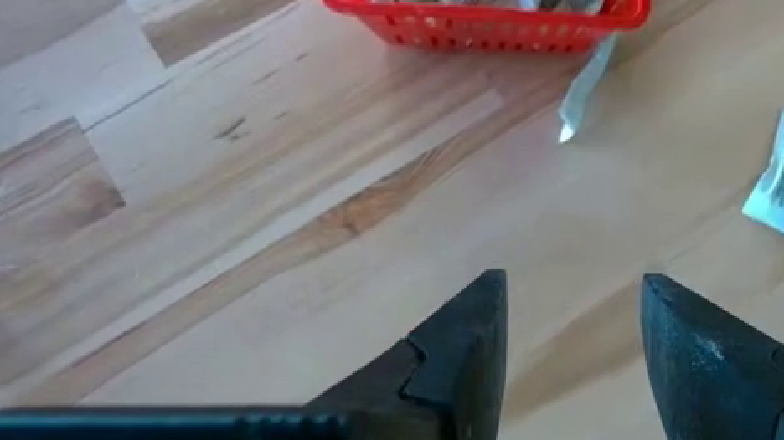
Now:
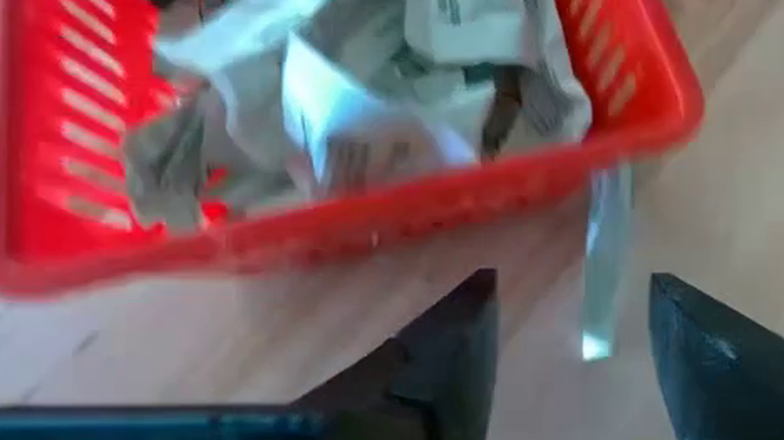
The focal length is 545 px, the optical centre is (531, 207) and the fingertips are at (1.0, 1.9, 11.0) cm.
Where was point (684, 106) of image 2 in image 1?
[640, 13]
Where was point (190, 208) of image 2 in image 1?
out of view
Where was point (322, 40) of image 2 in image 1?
out of view
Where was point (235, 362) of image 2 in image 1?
[371, 92]
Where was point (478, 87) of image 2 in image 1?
out of view
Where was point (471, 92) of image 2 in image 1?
out of view
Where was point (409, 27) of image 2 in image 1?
out of view
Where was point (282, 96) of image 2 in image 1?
out of view
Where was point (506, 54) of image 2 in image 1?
out of view
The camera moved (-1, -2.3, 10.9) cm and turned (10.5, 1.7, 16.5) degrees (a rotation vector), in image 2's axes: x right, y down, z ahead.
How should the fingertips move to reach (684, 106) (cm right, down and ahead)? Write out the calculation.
In image 1: (640, 13)
Lens distortion: small
Corrected for the turn = (640, 13) rotated by (-10.5, -1.7, -16.5) degrees = (576, 100)
Disparity in x = 576 - 684 = -108 px
Pixels from centre = 576 - 531 = 45 px
Depth = (focal length · move right - pixels from centre · move ahead) / disparity = (545 · (-1) - 45 · 10.9) / (-108) = (-545 - 490.5) / (-108) = -1035.5 / (-108) = 9.6 cm
Right of the camera = (x - centre x) · depth / focal length = (684 - 531) · 9.6 / 545 = 2.7 cm
Down from the camera = (y - centre y) · depth / focal length = (106 - 207) · 9.6 / 545 = -1.8 cm
From the fingertips = (right, down, depth) - fingertips = (2.7, -1.8, 9.6) - (1.0, 1.9, 11.0) = (1.7, -3.7, -1.4) cm
Is that point where the fingertips would close? no
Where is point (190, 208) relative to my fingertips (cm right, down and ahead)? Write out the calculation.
In image 1: out of view, so can't triangulate
Depth by eye ≈ 10.7 cm
Right of the camera = (x - centre x) · depth / focal length = (190 - 531) · 10.7 / 545 = -6.7 cm
Down from the camera = (y - centre y) · depth / focal length = (208 - 207) · 10.7 / 545 = 0.0 cm
From the fingertips = (right, down, depth) - fingertips = (-6.7, 0.0, 10.7) - (1.0, 1.9, 11.0) = (-7.7, -1.9, -0.3) cm
Is that point where the fingertips would close? no
